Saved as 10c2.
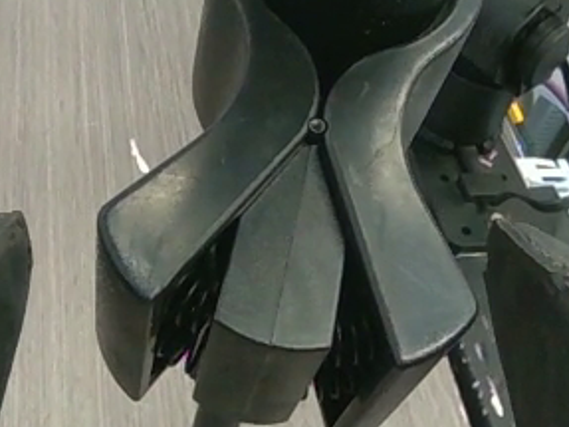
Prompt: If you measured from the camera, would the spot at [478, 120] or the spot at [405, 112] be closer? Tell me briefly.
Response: The closer one is the spot at [405, 112].

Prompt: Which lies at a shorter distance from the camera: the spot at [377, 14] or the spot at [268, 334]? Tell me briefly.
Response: Should be the spot at [268, 334].

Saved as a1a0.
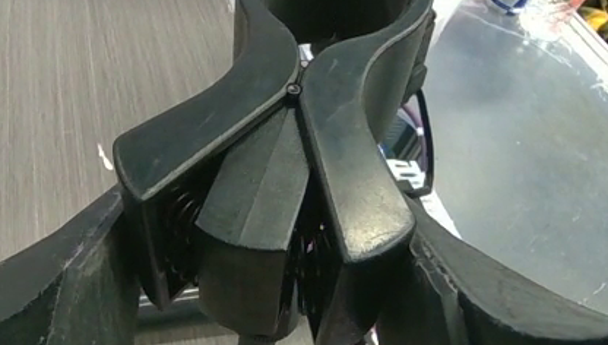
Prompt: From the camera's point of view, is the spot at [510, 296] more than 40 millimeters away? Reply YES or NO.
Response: YES

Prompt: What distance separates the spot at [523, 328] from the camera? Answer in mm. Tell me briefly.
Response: The camera is 64 millimeters from the spot at [523, 328].

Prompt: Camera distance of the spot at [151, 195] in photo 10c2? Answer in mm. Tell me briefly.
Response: Maybe 115 millimeters.

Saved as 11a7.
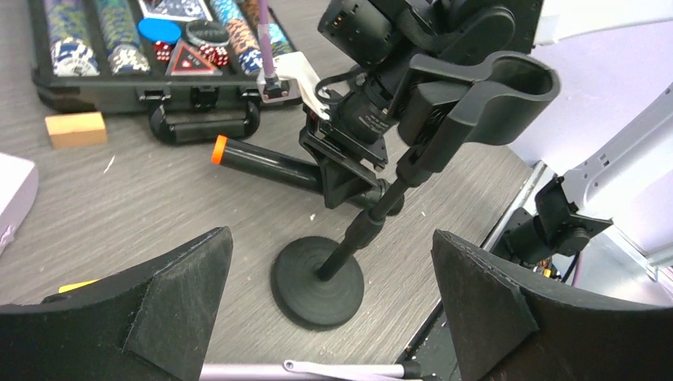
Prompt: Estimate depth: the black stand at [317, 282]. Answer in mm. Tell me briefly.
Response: It's 378 millimeters away.

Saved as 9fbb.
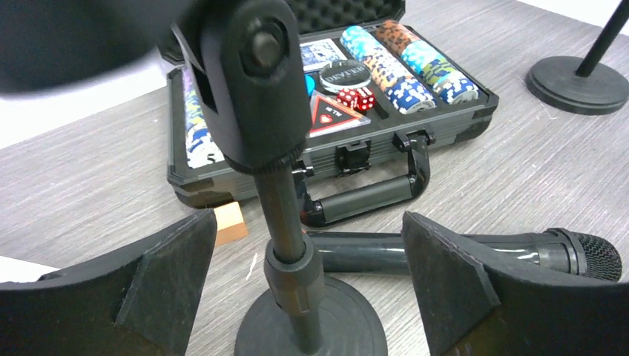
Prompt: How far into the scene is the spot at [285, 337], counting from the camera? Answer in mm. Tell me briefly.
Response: Its depth is about 224 millimeters.

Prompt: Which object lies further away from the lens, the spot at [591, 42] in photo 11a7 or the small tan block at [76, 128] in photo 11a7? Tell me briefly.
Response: The spot at [591, 42] in photo 11a7 is the farther one.

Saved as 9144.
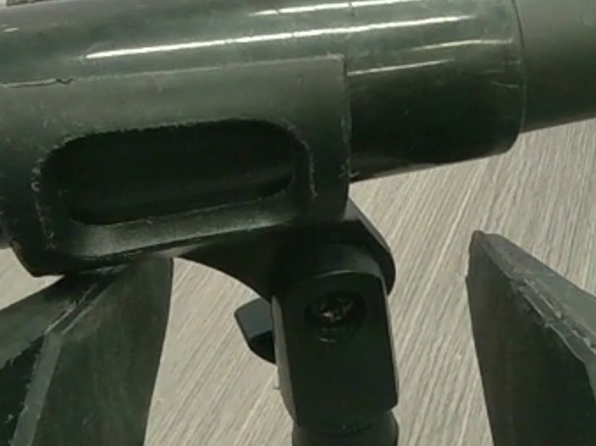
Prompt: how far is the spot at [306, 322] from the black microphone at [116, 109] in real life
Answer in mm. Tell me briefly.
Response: 50 millimeters

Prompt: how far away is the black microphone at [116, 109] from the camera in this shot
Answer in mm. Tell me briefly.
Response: I'd estimate 89 millimeters.

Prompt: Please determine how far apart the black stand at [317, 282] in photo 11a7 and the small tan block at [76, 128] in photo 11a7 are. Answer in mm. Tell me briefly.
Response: Straight line: 307 millimeters.

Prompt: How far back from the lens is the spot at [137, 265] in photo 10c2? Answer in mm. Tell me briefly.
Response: 110 millimeters from the camera.

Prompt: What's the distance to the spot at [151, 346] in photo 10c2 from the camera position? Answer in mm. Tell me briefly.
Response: About 118 millimeters from the camera.

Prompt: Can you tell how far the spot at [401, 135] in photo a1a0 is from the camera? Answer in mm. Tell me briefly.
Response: I'd estimate 592 millimeters.

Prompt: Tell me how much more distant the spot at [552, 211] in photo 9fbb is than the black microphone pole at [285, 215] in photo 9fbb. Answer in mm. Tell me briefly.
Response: The gap is 204 millimeters.

